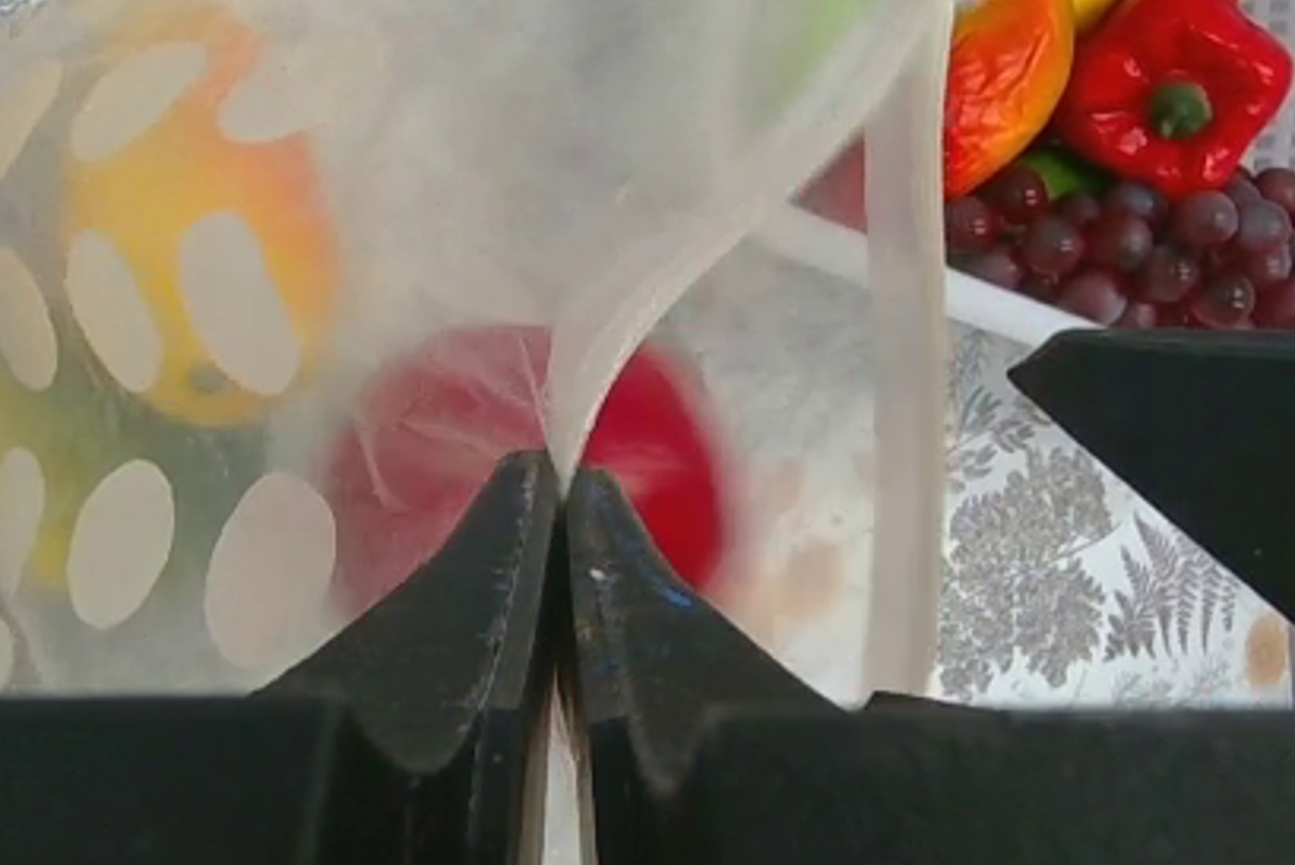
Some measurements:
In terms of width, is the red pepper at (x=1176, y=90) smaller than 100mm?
yes

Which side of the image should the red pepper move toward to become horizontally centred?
left

